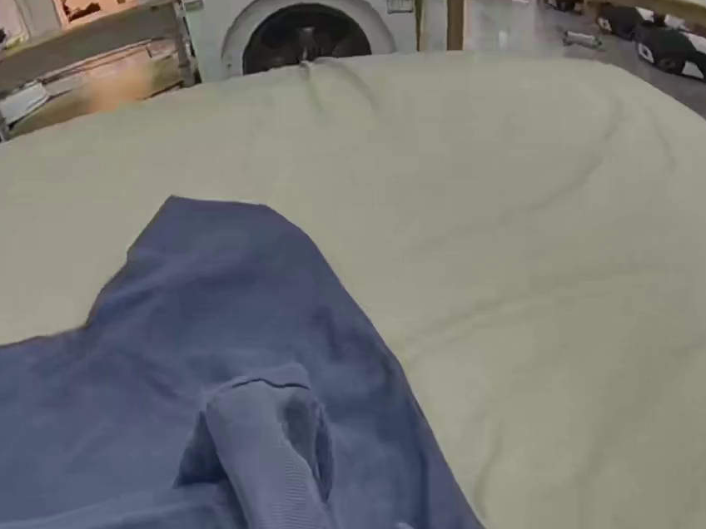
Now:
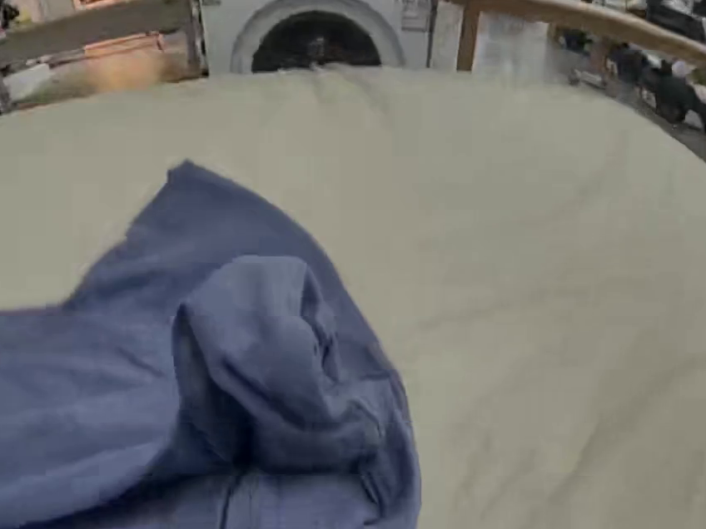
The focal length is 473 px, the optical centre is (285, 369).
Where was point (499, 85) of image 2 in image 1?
[492, 64]
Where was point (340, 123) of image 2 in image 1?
[334, 120]
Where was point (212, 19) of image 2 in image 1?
[198, 23]
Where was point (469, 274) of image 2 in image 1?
[474, 267]
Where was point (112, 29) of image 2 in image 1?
[101, 43]
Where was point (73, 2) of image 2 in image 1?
[59, 17]
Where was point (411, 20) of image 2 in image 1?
[397, 2]
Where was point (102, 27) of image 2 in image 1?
[90, 42]
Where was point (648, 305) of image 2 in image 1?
[656, 281]
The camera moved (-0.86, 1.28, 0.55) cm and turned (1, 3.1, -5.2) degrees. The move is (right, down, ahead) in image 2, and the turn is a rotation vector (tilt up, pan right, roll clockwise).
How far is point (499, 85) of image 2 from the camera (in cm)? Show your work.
Same point in image 1: (492, 64)
Lens distortion: too large to triangulate
Depth ~ 67.5 cm
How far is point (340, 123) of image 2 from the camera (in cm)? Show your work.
Same point in image 1: (334, 120)
Lens distortion: too large to triangulate
Depth ~ 51.7 cm
